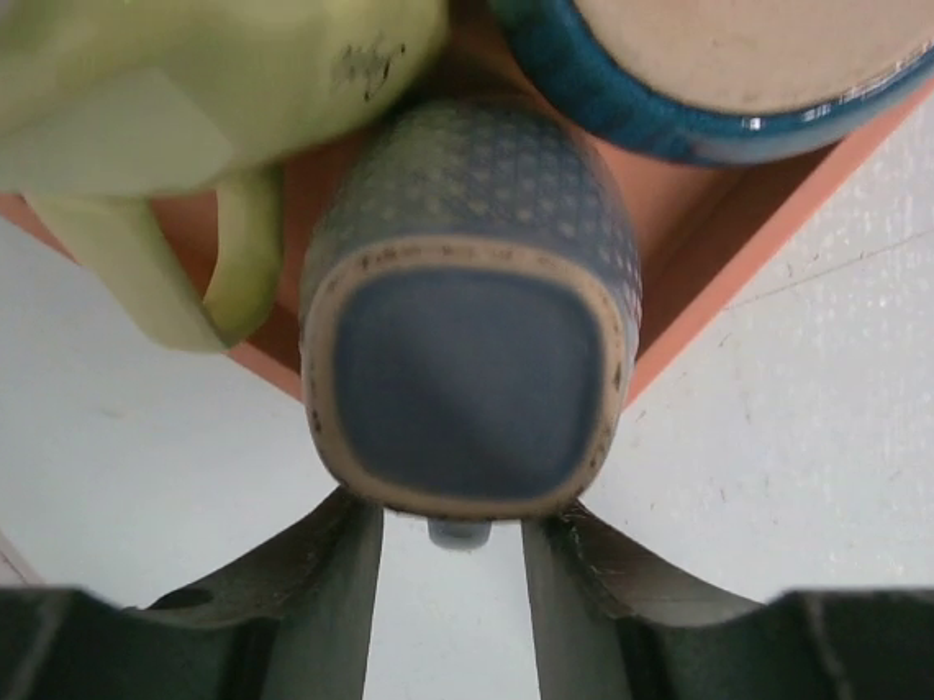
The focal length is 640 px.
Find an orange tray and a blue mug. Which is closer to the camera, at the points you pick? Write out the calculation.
Orange tray: at (710, 225), depth ≈ 15.4 cm
Blue mug: at (612, 89), depth ≈ 9.4 cm
Comparison: 9.4 < 15.4
Answer: blue mug
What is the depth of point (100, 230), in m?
0.09
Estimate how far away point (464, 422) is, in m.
0.09
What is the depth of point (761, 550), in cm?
22.7
